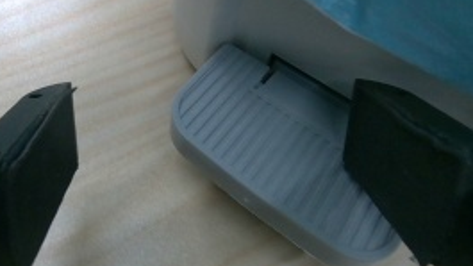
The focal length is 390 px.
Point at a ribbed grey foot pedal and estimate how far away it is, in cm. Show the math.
Pixel: (259, 120)
Edges: (254, 213), (342, 99)
Apparent size = sqrt((342 - 254)^2 + (213 - 99)^2) = 144 px
Physical size: about 4.3 cm
Depth = focal length * physical size / apparent size = 390 * 4.3 / 144 = 11.6 cm
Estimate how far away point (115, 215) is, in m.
0.121
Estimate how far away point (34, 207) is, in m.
0.073
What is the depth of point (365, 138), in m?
0.088
